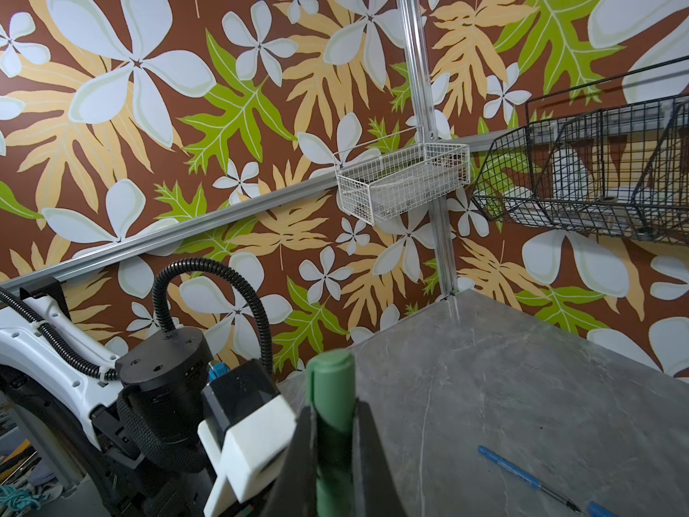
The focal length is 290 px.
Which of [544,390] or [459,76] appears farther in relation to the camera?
[459,76]

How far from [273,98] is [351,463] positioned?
26.15 inches

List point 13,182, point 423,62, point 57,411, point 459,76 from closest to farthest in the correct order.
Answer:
point 57,411 → point 13,182 → point 459,76 → point 423,62

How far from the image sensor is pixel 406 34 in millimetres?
703

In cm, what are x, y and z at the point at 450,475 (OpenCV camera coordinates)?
(15.6, 30.1, 44.3)

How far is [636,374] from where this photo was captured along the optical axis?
0.52 metres

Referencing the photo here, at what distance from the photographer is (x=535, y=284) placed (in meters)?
0.67

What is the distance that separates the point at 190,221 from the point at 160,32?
324 mm

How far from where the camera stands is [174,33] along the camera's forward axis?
518 mm

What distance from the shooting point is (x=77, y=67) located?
0.47 meters

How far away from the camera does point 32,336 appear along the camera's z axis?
27.6 centimetres

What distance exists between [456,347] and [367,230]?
33.9 centimetres

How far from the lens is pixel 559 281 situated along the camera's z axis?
620 mm

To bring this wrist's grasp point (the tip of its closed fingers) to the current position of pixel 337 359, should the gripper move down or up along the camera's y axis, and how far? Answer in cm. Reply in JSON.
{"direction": "up", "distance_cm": 2.2}

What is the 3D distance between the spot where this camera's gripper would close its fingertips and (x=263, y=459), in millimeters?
47

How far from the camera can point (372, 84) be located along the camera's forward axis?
70.1cm

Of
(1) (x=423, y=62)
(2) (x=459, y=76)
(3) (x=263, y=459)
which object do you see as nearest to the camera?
(3) (x=263, y=459)

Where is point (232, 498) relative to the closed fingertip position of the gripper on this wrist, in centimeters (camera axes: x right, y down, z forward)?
(-5.6, 7.2, 6.0)

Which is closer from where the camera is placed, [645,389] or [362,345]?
[645,389]

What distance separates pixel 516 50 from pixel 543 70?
0.06 metres

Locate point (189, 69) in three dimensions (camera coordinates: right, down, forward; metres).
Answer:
(-0.300, -0.340, 0.539)

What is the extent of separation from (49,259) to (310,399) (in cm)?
68.5

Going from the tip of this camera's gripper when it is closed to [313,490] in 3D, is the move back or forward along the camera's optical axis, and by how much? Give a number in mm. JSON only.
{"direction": "back", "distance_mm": 24}

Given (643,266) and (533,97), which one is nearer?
(643,266)

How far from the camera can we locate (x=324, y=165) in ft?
2.27

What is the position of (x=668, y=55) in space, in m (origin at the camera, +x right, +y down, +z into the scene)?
(0.394, -0.231, 0.380)

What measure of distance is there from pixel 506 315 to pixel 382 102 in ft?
1.87
